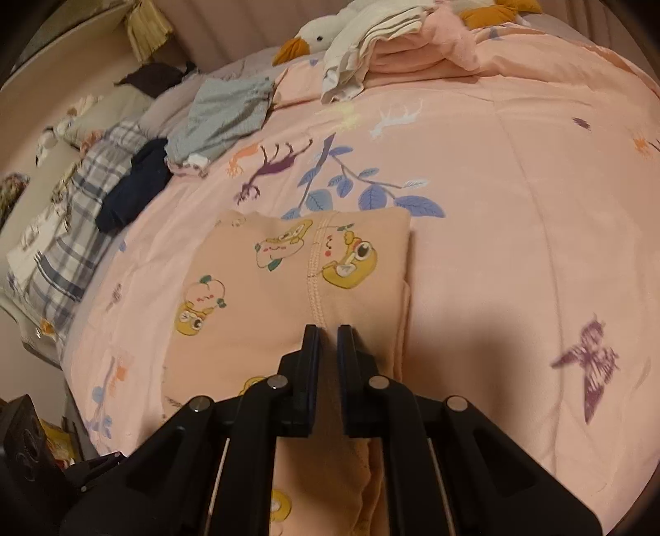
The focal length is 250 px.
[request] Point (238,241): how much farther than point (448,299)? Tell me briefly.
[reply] 5.8 centimeters more distance.
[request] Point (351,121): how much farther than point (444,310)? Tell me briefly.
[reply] 16.2 centimeters more distance.
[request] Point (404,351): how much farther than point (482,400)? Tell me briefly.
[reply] 3.1 centimeters more distance.
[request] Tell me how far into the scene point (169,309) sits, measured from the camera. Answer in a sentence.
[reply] The camera is 23.9 centimeters from point (169,309).
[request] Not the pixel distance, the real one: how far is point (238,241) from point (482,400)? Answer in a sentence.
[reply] The distance is about 19.5 centimeters.
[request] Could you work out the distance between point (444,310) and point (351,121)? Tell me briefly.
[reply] Around 27.5 centimeters.
